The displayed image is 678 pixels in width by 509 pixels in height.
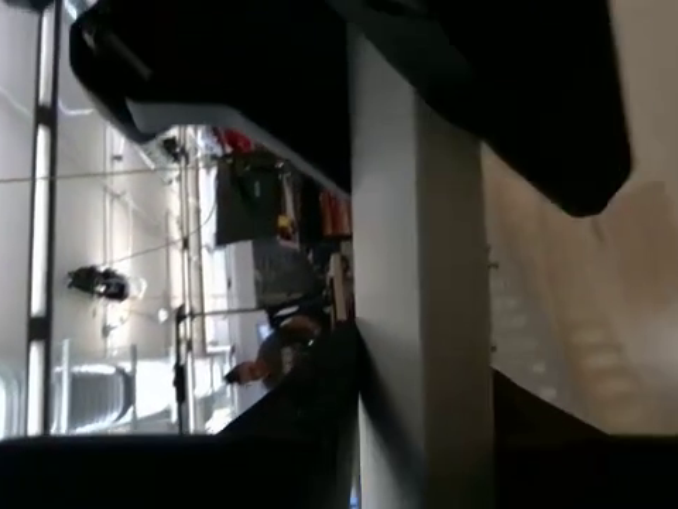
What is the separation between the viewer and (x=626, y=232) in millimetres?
197

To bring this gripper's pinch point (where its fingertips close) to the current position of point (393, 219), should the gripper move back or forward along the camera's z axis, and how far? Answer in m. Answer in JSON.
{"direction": "back", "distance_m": 0.036}

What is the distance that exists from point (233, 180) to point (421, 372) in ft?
10.166

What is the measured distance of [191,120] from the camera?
0.112 meters

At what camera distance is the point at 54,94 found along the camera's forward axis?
10.870 ft

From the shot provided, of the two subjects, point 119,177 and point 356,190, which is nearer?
point 356,190

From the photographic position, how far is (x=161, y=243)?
398.4 centimetres

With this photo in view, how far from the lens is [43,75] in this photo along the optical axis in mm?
3255

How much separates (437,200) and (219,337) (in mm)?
3854

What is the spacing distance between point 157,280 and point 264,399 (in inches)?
162.11

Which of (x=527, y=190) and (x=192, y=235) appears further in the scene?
(x=192, y=235)

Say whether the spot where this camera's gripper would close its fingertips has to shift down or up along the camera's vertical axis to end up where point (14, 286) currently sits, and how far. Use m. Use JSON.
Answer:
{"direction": "down", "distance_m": 0.181}

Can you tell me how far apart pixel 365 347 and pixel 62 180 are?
12.523 ft

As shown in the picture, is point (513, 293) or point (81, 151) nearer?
point (513, 293)

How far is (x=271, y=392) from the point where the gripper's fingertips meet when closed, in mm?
45

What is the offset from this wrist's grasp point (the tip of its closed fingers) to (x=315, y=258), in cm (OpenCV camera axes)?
(-18.0, 0.7, 322.1)

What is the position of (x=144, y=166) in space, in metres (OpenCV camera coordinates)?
(-1.676, -0.760, 3.940)

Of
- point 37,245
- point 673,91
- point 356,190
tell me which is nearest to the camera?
point 356,190

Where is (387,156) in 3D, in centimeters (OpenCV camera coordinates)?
(0.8, -1.6, 7.7)

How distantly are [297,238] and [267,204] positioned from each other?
299 millimetres

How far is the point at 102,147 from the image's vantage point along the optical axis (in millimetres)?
3657

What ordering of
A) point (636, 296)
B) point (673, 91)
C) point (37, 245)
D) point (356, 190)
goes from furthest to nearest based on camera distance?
point (37, 245) > point (636, 296) > point (673, 91) > point (356, 190)

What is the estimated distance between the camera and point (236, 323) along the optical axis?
12.239ft

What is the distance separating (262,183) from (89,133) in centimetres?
160.6

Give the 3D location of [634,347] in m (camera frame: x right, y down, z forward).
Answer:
(0.129, 0.040, 0.197)

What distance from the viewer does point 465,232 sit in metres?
0.062

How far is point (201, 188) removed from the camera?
3893 mm
